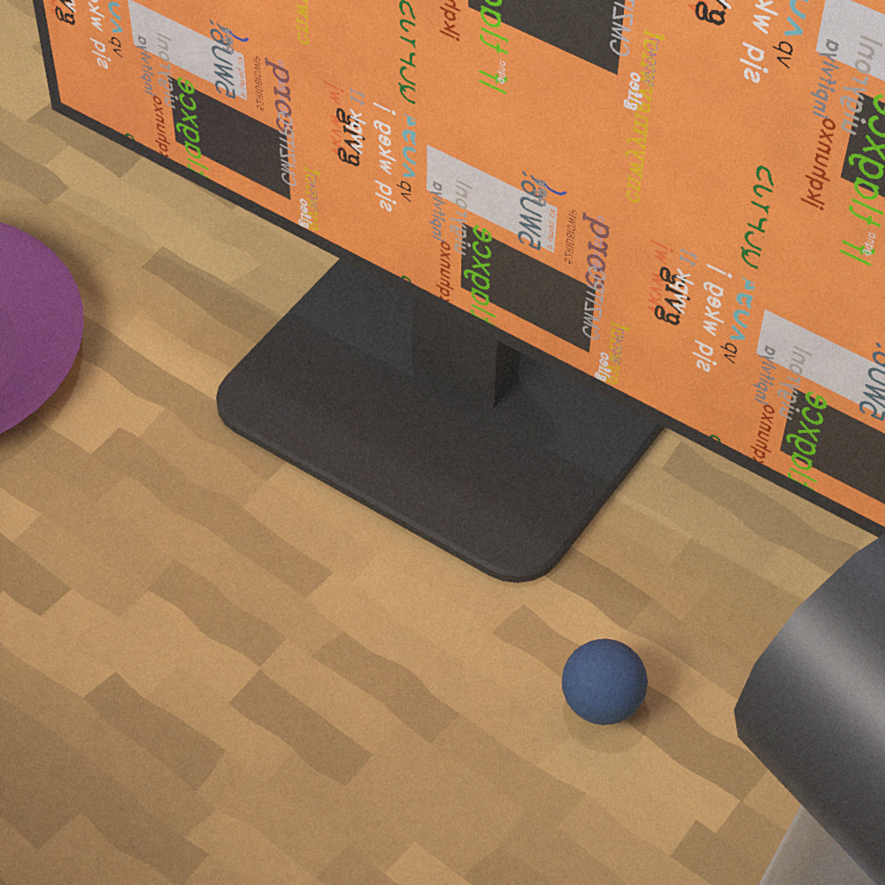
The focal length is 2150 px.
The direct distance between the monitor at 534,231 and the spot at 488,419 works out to 16.7 cm.
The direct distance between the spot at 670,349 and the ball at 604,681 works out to 16.6 cm.
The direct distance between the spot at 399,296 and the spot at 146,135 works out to 17.1 cm.
